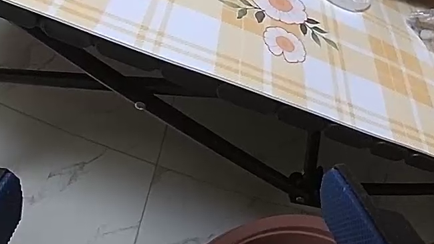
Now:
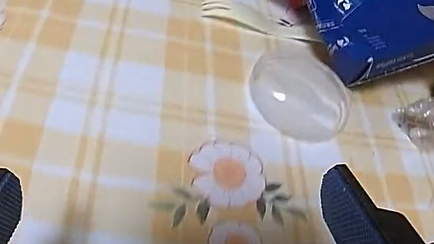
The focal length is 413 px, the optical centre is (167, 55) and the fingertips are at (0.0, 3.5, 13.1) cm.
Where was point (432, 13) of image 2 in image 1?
out of view
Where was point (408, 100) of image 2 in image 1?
[420, 11]
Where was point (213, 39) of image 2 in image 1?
out of view
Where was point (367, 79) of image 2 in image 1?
out of view
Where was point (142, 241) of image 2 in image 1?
[213, 19]
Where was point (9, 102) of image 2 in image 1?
out of view
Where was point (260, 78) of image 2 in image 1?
out of view
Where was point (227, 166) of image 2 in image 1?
out of view
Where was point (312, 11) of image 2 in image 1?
out of view
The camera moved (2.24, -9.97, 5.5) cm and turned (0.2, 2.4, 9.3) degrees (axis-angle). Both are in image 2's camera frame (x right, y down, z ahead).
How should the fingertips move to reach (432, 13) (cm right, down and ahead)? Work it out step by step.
Same point in image 1: out of view, so can't triangulate
Estimated depth ≈ 24.8 cm
Right of the camera ≈ 18.8 cm
Down from the camera ≈ -3.0 cm
Offset = (right, down, depth) - fingertips = (18.8, -3.0, 24.8) - (0.0, 3.5, 13.1) = (18.8, -6.5, 11.7) cm
Would closing now pinch that exact spot? no
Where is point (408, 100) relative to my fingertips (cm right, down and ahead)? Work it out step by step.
Same point in image 1: (420, 11)
Lens distortion: too large to triangulate
Estimated depth ≈ 26.7 cm
Right of the camera ≈ 17.9 cm
Down from the camera ≈ 3.3 cm
Offset = (right, down, depth) - fingertips = (17.9, 3.3, 26.7) - (0.0, 3.5, 13.1) = (17.9, -0.2, 13.6) cm
Would closing now pinch that exact spot? no
